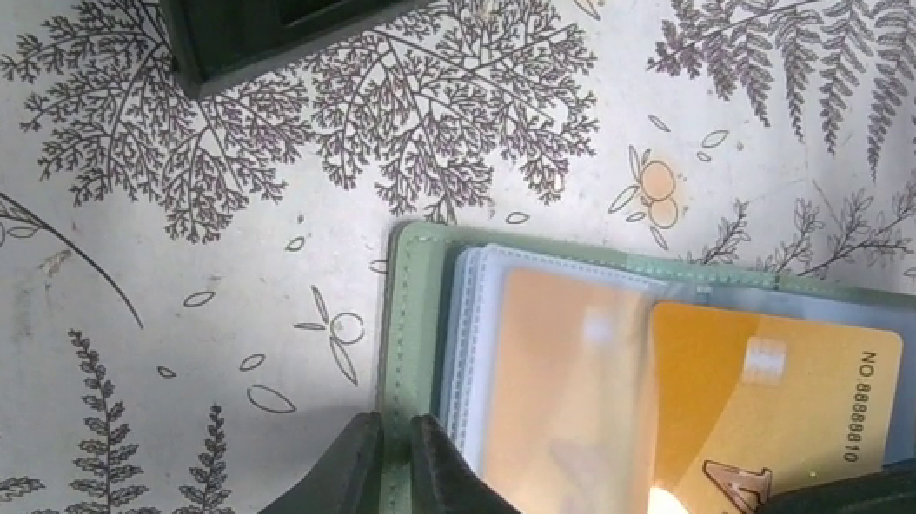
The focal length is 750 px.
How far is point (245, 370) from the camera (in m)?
0.14
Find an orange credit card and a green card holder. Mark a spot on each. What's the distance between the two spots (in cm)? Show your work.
Orange credit card: pixel (763, 388), depth ~ 16.5 cm
Green card holder: pixel (426, 242), depth ~ 15.6 cm
Offset in the image plane ~ 8.1 cm
Depth offset = 16.5 - 15.6 = 0.9 cm
Distance = sqrt(offset in the image plane**2 + depth offset**2) = sqrt(8.1**2 + 0.9**2) = 8.1 cm
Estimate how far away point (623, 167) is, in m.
0.18
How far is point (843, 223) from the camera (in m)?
0.20
